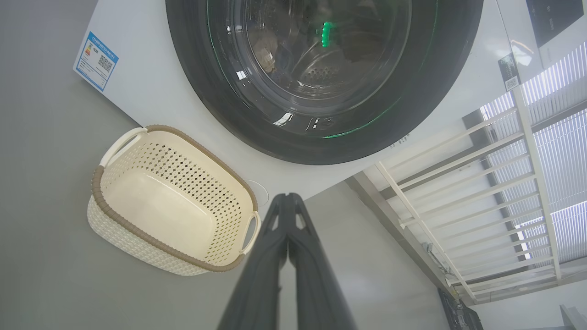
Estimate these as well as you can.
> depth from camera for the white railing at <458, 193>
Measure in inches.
57.7 inches
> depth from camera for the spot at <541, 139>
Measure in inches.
45.3 inches
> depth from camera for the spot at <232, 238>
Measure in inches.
19.0 inches
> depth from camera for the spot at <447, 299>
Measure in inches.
64.9 inches
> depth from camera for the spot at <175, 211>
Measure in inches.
20.0 inches
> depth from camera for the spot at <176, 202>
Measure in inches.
20.5 inches
